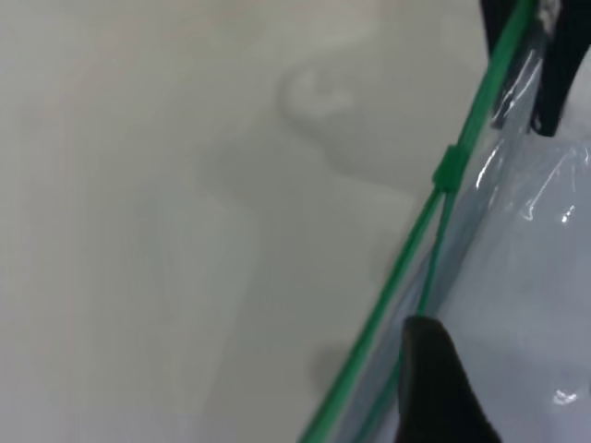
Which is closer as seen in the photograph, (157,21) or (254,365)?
(254,365)

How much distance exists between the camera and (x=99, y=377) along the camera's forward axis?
30.7cm

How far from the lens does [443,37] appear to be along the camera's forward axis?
343mm

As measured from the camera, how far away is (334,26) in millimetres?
357

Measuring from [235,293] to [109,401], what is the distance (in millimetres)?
86

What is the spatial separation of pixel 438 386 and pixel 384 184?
0.24 m

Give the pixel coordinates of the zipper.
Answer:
(406, 258)

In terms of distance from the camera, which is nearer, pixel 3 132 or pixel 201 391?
pixel 201 391

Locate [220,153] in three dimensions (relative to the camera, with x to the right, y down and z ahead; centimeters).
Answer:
(-4.9, -4.5, 34.3)

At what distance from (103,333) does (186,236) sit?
70 mm

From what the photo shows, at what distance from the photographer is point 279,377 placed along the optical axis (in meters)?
0.30

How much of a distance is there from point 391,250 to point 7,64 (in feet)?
0.94

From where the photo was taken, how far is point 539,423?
25.3cm

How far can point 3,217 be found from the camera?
0.35 m

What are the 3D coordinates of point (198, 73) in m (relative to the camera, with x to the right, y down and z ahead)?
(-0.066, -0.099, 0.362)

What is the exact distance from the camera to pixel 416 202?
318 mm

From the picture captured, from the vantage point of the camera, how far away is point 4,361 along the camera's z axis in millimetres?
319
